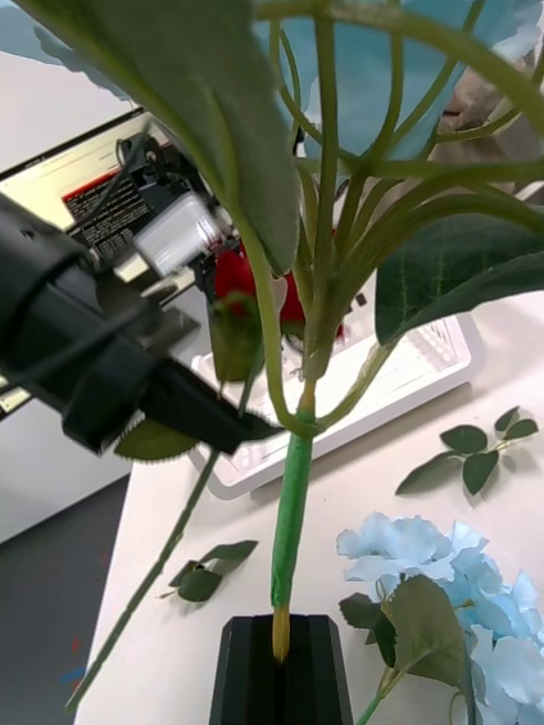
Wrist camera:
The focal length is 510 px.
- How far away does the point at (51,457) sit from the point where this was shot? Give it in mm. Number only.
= 2640
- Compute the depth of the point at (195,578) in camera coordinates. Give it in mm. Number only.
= 526
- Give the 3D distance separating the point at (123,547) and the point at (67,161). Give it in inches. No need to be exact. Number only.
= 57
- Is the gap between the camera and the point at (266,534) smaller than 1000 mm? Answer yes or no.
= Yes.
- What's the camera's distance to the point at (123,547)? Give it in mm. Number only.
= 695
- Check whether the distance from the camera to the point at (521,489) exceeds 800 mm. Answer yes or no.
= No.
